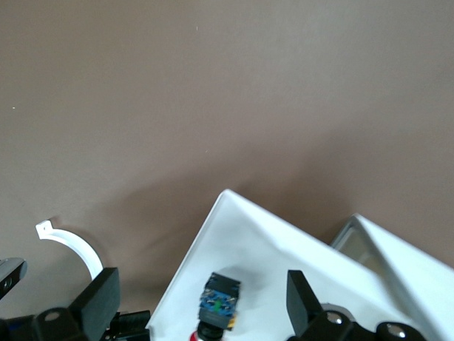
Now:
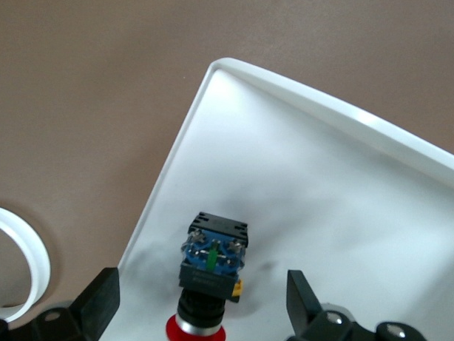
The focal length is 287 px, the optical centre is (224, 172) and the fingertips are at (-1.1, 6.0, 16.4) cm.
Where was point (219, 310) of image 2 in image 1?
[220, 334]
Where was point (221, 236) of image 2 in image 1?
[223, 294]
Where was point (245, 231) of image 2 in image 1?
[238, 289]
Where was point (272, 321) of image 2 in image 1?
[257, 338]
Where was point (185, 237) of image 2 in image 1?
[203, 290]
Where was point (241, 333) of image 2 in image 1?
out of view
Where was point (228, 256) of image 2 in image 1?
[226, 305]
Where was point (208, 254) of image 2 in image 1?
[215, 303]
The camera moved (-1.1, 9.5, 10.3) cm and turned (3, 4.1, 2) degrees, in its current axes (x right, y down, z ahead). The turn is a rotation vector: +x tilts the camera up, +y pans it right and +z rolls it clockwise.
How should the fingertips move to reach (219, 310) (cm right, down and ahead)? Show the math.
In image 1: (220, 334)
Lens distortion: too large to triangulate
Depth ≈ 17.4 cm
Right of the camera = (x − centre x) × depth ÷ focal length = (219 − 224) × 17.4 ÷ 287 = -0.3 cm
Down from the camera = (y − centre y) × depth ÷ focal length = (310 − 172) × 17.4 ÷ 287 = 8.4 cm
Offset = (right, down, depth) − fingertips = (-0.3, 8.4, 17.4) − (-1.1, 6.0, 16.4) = (0.8, 2.4, 1.0) cm
Between the fingers? no
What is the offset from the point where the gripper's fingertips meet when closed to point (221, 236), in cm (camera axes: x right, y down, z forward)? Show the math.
In image 1: (223, 294)
Lens distortion: small
Corrected for the turn = (223, 294) rotated by (-3, -4.1, -2) degrees = (207, 313)
Shift in y = 313 − 236 = 77 px
Pixels from centre = 313 − 172 = 141 px
Depth = (focal length × move down − pixels from centre × move ahead) ÷ shift = (287 × 9.5 − 141 × 10.3) ÷ 77 = (2726.5 − 1452.3) ÷ 77 = 1274.2 ÷ 77 = 16.5 cm
Right of the camera = (x − centre x) × depth ÷ focal length = (221 − 224) × 16.5 ÷ 287 = -0.2 cm
Down from the camera = (y − centre y) × depth ÷ focal length = (236 − 172) × 16.5 ÷ 287 = 3.7 cm
Offset = (right, down, depth) − fingertips = (-0.2, 3.7, 16.5) − (-1.1, 6.0, 16.4) = (0.9, -2.3, 0.1) cm
Between the fingers? no
